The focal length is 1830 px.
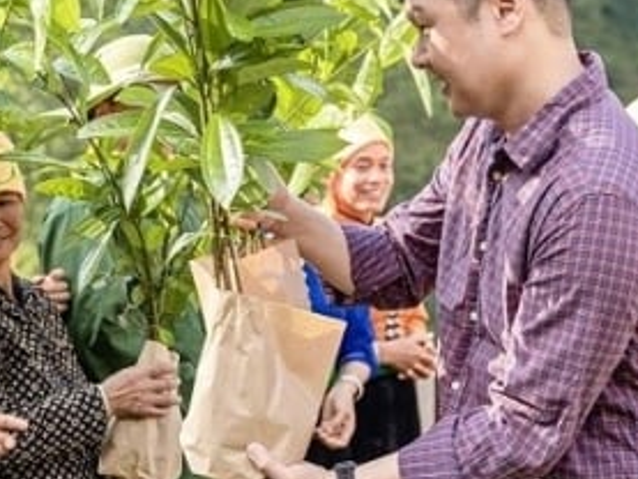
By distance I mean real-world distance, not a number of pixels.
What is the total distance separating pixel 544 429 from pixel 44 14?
827 mm

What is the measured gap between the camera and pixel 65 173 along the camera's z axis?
2676mm

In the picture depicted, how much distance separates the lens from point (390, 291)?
2588 mm

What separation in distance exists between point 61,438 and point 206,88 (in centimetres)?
70

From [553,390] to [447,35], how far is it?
0.44 metres

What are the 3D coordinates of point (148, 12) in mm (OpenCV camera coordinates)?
(-218, -291, 2337)

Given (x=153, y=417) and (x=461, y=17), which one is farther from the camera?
(x=153, y=417)

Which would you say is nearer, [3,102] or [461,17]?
[461,17]

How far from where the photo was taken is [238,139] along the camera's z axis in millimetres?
2225

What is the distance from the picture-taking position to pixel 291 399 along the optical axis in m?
2.28

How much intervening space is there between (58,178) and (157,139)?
349 millimetres

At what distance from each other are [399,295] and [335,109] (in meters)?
1.07

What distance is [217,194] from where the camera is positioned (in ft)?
7.07

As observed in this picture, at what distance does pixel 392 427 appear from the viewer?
13.2 ft

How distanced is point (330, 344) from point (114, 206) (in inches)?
18.6

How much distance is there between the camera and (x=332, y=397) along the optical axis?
3237 mm

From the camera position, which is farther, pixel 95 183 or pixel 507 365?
pixel 95 183

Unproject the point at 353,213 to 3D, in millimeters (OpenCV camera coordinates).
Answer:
(75, -58, 4021)

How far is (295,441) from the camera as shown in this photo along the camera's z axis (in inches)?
89.7

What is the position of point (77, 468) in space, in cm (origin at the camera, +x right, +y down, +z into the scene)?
(-38, 36, 284)

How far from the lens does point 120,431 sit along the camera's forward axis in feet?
9.17
